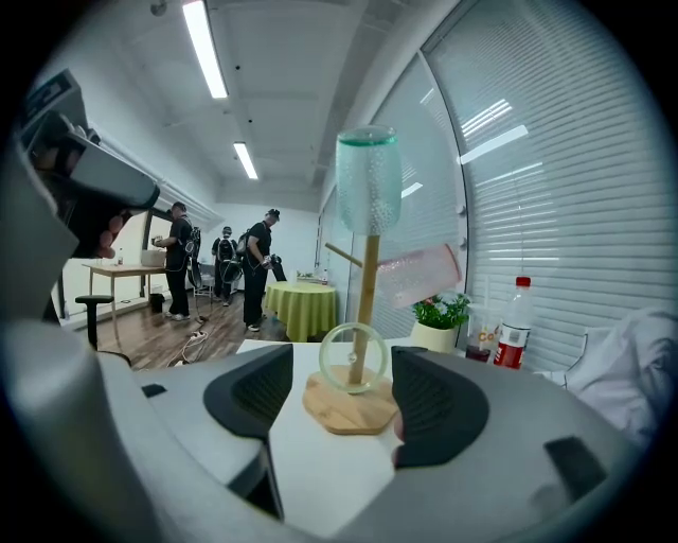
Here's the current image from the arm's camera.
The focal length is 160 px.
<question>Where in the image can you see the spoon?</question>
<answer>Can't see any spoon.</answer>
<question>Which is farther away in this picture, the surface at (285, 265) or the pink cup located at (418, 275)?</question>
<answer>surface at (285, 265)</answer>
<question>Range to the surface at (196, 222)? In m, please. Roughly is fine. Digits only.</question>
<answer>3.2</answer>
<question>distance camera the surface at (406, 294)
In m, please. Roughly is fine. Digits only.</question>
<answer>0.2</answer>
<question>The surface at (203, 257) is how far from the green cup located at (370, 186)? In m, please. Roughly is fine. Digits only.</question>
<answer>5.3</answer>
